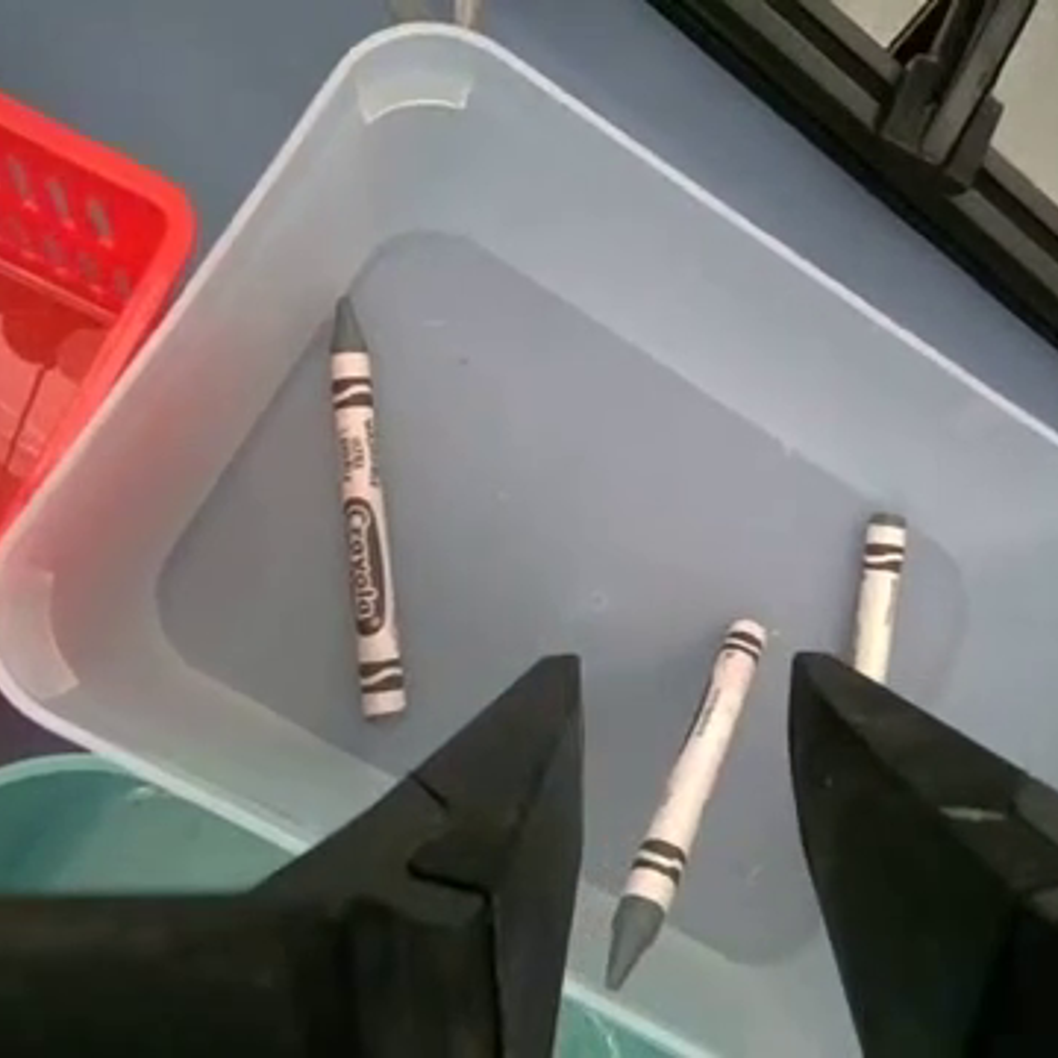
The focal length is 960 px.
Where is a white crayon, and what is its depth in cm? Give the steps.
Pixel: (362, 498)
Edge pixels: (343, 301), (385, 716)
Size in the image = sqrt((385 - 343)**2 + (716 - 301)**2) = 417 px
Real size ~ 8.9 cm
Distance from the camera = focal length * real size / size in the image = 960 * 8.9 / 417 = 20.5 cm
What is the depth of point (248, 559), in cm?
20.0
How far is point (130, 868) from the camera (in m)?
0.19
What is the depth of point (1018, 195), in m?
0.22
